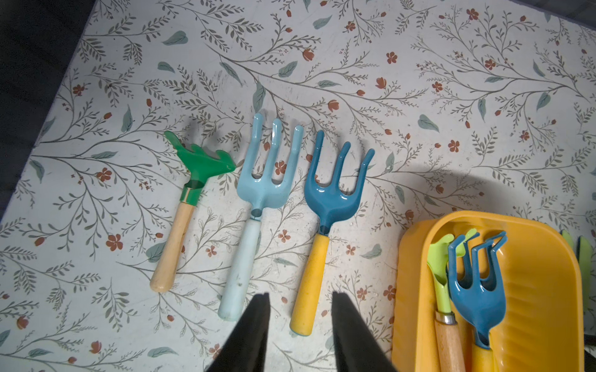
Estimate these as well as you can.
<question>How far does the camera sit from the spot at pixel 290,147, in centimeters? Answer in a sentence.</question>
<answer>The camera sees the spot at pixel 290,147 at a depth of 26.5 cm.</answer>
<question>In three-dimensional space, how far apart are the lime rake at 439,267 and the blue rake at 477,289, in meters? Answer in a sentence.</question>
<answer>The distance of the lime rake at 439,267 from the blue rake at 477,289 is about 0.046 m.</answer>
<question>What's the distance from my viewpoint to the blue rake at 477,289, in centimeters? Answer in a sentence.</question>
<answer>In this image, the depth of the blue rake at 477,289 is roughly 24.3 cm.</answer>
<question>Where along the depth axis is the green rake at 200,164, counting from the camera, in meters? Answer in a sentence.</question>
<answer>The green rake at 200,164 has a depth from the camera of 0.242 m.</answer>
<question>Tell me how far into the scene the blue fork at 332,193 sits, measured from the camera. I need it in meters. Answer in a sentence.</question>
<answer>Relative to the camera, the blue fork at 332,193 sits at a depth of 0.257 m.</answer>
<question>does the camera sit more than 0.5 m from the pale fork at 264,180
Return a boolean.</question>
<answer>False</answer>
